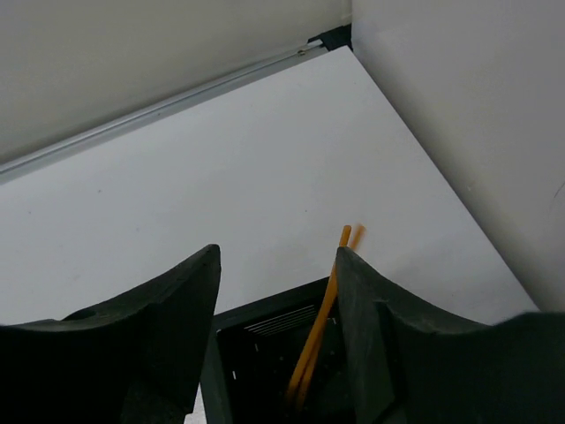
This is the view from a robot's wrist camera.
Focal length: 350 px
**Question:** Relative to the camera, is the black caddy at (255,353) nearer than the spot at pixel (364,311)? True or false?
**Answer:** false

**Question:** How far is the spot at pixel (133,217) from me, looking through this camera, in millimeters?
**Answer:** 408 mm

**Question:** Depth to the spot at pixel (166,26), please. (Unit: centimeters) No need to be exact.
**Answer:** 42 cm

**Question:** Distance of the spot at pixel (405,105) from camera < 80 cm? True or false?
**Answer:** true

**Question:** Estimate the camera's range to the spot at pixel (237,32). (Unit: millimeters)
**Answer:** 459 mm

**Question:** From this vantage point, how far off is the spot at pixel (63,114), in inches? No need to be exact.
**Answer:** 18 in

